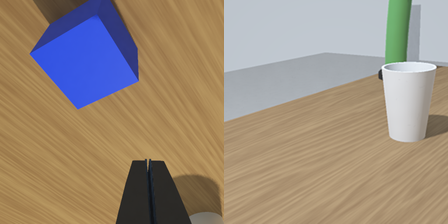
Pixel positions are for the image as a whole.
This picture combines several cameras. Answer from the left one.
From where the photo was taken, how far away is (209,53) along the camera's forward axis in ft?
0.643

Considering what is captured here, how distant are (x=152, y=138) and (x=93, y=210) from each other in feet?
0.515

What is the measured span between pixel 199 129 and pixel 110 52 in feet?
0.462

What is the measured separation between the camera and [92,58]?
0.501 feet

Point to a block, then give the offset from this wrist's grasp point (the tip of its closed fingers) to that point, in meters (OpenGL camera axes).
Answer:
[88,53], offset (-0.030, 0.060, -0.036)

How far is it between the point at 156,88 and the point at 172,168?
0.114 m

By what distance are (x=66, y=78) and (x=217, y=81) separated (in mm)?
128

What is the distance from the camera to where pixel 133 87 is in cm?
22.1

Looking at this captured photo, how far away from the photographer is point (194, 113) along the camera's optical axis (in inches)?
9.23

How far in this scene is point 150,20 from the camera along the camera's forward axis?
18.3 centimetres

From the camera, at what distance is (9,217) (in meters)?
0.374

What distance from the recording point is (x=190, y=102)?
22.7 centimetres

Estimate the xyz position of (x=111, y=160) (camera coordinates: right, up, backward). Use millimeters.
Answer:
(0, -54, -283)

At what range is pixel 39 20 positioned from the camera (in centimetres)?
18.9

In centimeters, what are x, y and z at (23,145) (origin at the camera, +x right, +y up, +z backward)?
(-9.4, -3.6, -27.6)
